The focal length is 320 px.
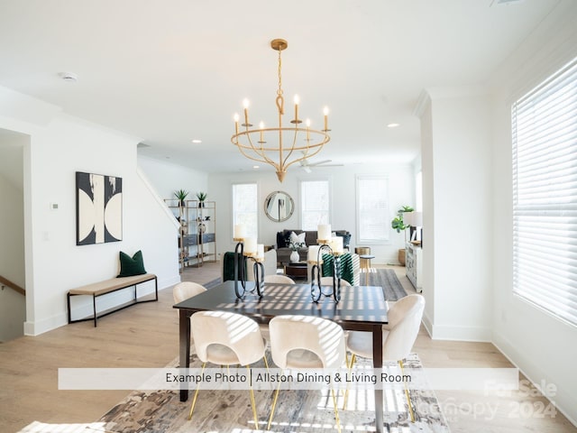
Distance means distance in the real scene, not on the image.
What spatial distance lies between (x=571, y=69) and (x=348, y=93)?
187cm

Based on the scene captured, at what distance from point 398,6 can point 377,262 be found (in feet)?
24.1

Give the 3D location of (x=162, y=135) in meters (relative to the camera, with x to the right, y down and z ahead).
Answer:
(-2.04, -1.31, 5.26)

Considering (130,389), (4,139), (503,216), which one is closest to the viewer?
(130,389)

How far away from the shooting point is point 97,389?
104 inches

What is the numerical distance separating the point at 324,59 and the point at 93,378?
11.1 ft

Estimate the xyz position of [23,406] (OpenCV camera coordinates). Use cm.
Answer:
(-197, 141, 241)

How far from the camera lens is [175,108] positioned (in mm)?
3939

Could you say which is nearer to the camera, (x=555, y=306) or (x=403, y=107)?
(x=555, y=306)

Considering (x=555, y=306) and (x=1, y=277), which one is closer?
(x=555, y=306)

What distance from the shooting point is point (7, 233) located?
14.8ft

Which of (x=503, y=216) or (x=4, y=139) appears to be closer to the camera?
(x=503, y=216)

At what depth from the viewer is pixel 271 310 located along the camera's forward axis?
223 centimetres

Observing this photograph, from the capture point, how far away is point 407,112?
13.9 ft

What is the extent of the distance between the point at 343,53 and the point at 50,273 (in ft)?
13.7

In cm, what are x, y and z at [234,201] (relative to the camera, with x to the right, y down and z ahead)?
(-162, -45, 976)

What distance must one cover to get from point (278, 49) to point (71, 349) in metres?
3.61

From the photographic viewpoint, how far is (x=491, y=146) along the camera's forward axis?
338 cm

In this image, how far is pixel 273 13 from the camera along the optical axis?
210cm

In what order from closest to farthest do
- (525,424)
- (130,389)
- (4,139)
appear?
(525,424) < (130,389) < (4,139)

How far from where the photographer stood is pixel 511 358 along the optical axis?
2.99 metres

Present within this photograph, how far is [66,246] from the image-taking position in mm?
4227

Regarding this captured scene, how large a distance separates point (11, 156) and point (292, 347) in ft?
14.1
